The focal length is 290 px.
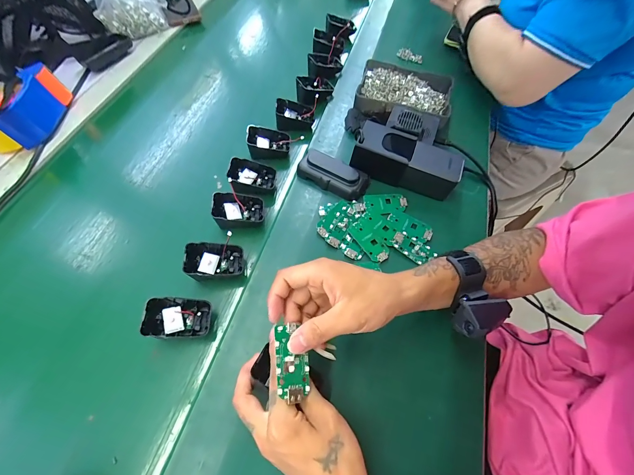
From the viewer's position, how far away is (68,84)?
580mm

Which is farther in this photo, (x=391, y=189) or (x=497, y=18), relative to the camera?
(x=497, y=18)

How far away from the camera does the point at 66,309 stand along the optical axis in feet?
1.456

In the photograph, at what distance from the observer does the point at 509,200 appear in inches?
28.90

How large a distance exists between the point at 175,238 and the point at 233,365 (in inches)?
10.82

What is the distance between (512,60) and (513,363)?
18.64 inches

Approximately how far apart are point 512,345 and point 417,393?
203 millimetres

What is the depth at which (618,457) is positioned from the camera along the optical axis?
0.278m

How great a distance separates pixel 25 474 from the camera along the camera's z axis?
327 mm

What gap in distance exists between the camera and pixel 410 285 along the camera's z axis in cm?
27.6

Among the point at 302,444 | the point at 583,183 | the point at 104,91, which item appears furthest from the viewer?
the point at 583,183

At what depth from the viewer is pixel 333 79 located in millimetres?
597

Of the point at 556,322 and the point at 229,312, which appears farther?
the point at 556,322

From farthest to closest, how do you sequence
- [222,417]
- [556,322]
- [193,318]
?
[556,322] → [193,318] → [222,417]

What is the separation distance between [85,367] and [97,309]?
0.085 metres

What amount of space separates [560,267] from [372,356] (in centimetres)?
22.7

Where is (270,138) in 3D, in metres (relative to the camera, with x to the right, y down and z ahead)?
(-0.076, -0.163, 0.477)

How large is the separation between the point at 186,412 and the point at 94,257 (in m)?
0.320

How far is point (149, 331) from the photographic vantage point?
30.9 cm

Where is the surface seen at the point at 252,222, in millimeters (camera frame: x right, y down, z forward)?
(-91, -21, 406)

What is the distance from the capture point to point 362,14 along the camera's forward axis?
76.0 cm

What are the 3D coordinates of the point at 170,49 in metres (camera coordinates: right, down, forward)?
(-0.347, -0.445, 0.687)

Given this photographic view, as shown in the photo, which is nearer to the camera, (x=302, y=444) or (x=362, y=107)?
(x=302, y=444)
